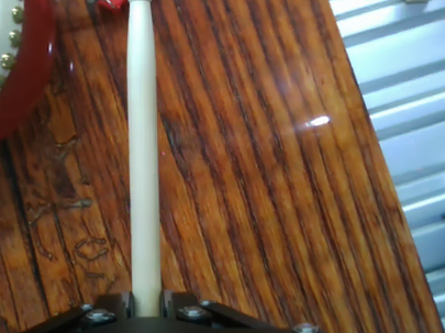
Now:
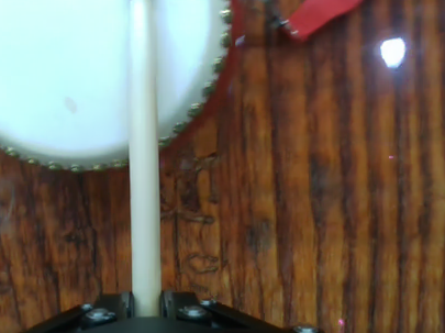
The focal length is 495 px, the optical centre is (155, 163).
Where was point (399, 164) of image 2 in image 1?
[240, 104]
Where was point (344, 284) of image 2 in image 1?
[228, 231]
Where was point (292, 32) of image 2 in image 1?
[107, 3]
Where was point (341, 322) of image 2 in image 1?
[238, 271]
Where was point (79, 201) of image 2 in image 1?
out of view
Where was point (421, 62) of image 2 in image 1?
[230, 8]
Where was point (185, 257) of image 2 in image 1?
[73, 247]
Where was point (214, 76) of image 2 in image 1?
[14, 30]
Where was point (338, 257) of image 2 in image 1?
[216, 205]
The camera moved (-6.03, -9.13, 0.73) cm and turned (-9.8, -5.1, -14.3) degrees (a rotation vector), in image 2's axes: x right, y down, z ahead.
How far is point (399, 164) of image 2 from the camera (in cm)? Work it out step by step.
Match in image 1: (240, 104)
Lens distortion: small
With the camera's turn undone = (240, 104) rotated by (9.8, 5.1, 14.3) degrees = (313, 44)
Shift in y = 44 - 164 = -120 px
Pixels from centre = 44 - 163 = -119 px
Depth = (focal length * move down - pixels from centre * move ahead) / shift = (495 * (-9.13) - (-119) * 0.73) / (-120) = (-4519.35 - (-86.87)) / (-120) = -4432.48 / (-120) = 36.9 cm
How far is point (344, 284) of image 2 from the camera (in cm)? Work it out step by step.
Match in image 1: (228, 231)
Lens distortion: small
With the camera's turn undone = (228, 231) rotated by (9.8, 5.1, 14.3) degrees = (263, 169)
Shift in y = 169 - 284 = -115 px
Pixels from centre = 169 - 163 = 6 px
Depth = (focal length * move down - pixels from centre * move ahead) / shift = (495 * (-9.13) - 6 * 0.73) / (-115) = (-4519.35 - 4.38) / (-115) = -4523.73 / (-115) = 39.3 cm
